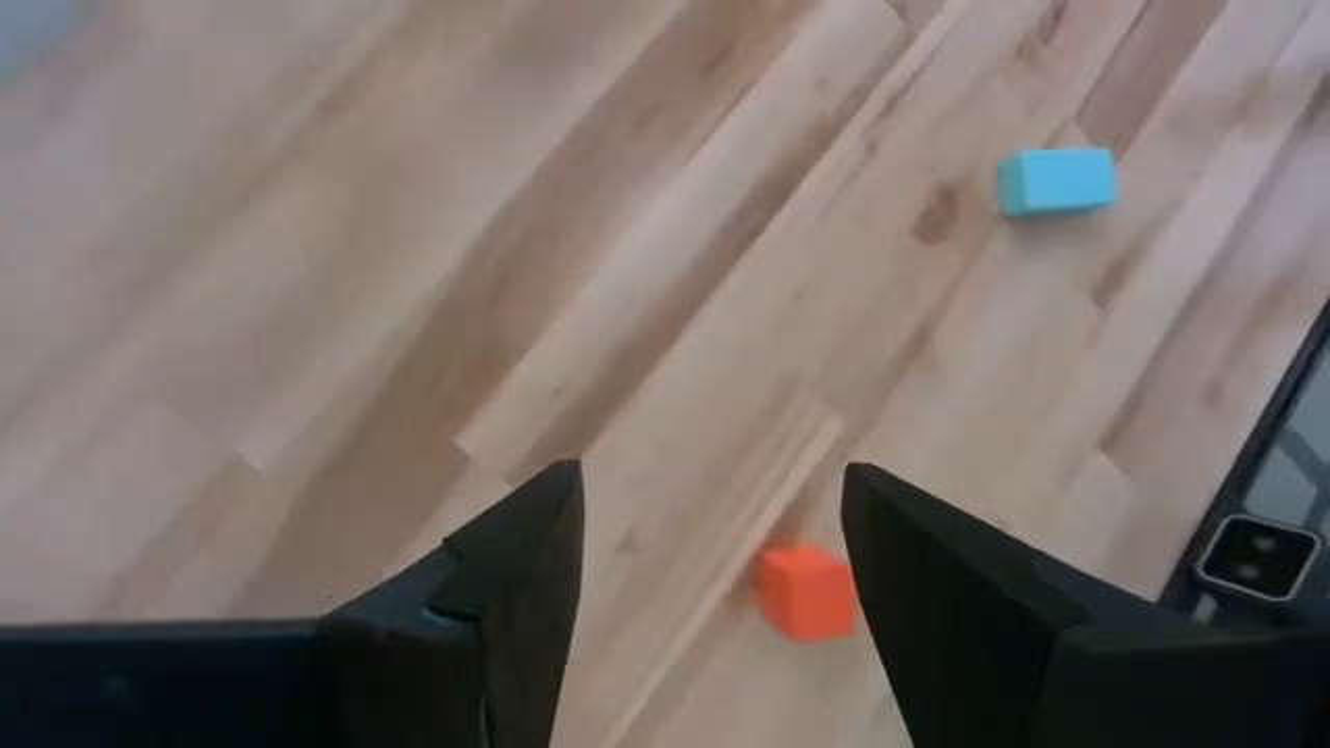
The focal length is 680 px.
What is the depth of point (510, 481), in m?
0.263
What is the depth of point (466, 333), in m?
0.256
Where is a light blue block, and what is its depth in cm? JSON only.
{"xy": [1050, 179], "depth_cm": 32.6}
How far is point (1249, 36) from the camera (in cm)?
39.0
